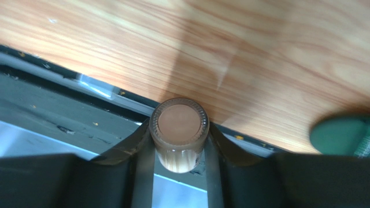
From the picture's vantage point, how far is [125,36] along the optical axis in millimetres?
99

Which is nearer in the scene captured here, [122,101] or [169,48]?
[169,48]

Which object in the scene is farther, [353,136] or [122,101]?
[122,101]

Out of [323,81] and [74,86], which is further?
[74,86]

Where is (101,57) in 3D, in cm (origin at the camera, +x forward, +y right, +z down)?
(11.6, -5.1, -2.9)

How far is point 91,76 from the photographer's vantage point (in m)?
0.134

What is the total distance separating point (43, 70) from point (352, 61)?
7.97 inches

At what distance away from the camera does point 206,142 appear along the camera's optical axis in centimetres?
11.9

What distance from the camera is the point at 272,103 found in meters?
0.111

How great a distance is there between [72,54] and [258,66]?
0.114 m

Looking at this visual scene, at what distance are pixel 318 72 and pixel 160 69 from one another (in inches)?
3.23

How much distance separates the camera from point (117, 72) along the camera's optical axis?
0.123 m

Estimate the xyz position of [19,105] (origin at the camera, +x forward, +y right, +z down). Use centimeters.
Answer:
(19.5, -17.2, 0.2)

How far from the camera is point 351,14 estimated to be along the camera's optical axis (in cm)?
6.8

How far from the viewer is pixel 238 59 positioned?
3.68 inches

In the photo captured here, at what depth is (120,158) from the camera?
74 millimetres

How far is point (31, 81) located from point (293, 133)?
213 mm
